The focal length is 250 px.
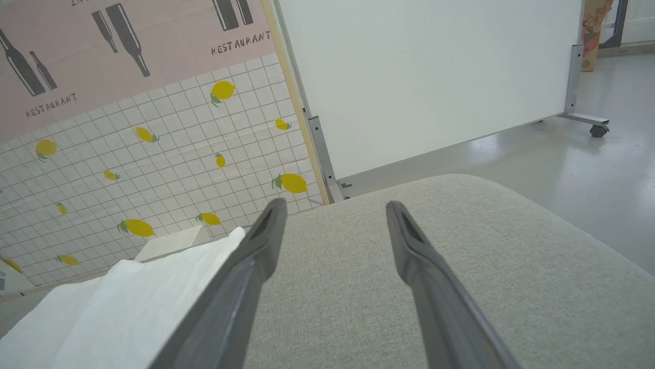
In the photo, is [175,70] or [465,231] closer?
[465,231]

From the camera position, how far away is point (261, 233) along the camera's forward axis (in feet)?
0.290

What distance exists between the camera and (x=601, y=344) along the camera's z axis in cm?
16.8

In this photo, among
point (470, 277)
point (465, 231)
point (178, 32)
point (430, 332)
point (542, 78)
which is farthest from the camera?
point (542, 78)

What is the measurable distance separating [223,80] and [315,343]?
0.750 meters

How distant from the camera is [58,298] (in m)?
0.369

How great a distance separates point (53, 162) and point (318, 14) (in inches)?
39.44

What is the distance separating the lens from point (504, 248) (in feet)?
0.872

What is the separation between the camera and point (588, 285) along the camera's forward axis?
8.33 inches

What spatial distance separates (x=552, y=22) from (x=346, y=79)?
0.856m

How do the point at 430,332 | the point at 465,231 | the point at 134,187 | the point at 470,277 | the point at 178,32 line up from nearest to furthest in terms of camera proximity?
the point at 430,332
the point at 470,277
the point at 465,231
the point at 178,32
the point at 134,187

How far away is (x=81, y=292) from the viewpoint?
36.9cm

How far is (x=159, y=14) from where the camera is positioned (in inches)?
25.57

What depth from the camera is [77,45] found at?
65.0cm

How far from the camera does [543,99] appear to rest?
3.558 ft

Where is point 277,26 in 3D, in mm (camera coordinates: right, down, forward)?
(-141, -440, 696)

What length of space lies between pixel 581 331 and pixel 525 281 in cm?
5.4

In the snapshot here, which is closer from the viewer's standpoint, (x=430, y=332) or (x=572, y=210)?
(x=430, y=332)

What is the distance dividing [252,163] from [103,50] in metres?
0.510

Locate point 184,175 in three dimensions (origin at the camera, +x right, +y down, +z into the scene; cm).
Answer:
(-48.7, -2.7, 85.0)

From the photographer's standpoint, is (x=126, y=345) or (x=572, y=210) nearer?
(x=126, y=345)

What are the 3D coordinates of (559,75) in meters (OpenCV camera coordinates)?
(1.003, -0.467, 1.044)

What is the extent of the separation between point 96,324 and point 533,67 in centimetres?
150.5
